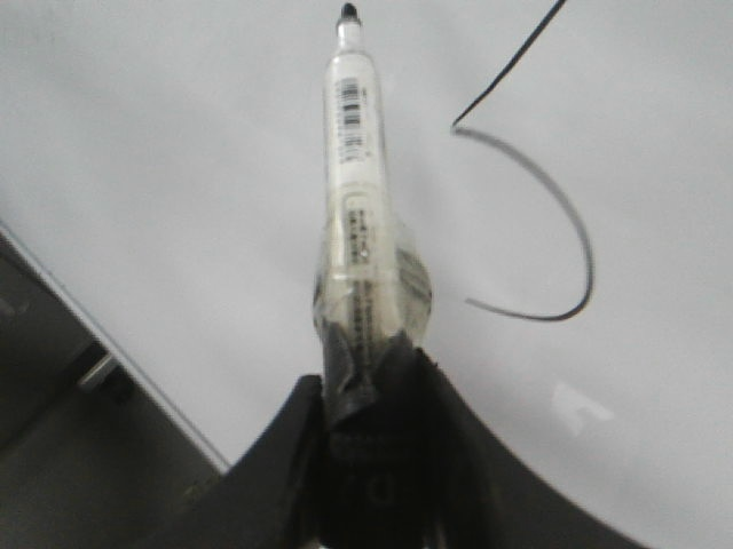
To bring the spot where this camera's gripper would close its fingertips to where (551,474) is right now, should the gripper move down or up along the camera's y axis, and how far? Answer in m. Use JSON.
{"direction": "down", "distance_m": 0.058}

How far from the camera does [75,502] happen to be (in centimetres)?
108.8

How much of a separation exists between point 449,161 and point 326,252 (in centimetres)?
12.1

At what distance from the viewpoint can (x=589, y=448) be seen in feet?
0.739

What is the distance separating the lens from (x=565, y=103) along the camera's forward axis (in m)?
0.188

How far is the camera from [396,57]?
0.222m

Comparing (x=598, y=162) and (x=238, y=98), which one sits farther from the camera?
(x=238, y=98)

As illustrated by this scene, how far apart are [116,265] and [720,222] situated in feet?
1.293

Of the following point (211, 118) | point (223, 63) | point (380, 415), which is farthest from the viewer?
point (211, 118)

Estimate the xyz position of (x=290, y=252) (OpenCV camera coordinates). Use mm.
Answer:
(-39, -5, 302)

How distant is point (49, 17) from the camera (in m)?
0.368

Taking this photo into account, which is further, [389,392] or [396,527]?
[389,392]

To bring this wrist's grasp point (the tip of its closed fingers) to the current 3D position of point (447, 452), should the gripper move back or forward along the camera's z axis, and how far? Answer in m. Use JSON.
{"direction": "back", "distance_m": 0.034}

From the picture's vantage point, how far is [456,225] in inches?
9.07

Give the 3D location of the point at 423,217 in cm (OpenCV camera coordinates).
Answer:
(2.6, -1.8, 24.0)

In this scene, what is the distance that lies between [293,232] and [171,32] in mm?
125

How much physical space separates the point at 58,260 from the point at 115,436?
0.785m

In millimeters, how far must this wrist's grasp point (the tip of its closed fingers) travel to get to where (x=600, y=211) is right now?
119

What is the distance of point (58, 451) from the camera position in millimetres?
1144

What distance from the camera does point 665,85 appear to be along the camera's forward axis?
169mm

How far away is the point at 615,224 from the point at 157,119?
0.263 metres

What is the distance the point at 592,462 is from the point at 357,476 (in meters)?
0.183

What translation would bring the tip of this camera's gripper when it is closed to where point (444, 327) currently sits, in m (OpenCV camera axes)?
(0.034, -0.002, 0.136)

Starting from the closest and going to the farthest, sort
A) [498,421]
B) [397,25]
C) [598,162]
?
[598,162], [397,25], [498,421]

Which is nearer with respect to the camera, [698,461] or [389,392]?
[389,392]

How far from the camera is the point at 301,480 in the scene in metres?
0.078

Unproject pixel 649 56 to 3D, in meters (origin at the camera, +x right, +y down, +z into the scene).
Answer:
(0.085, -0.061, 0.169)
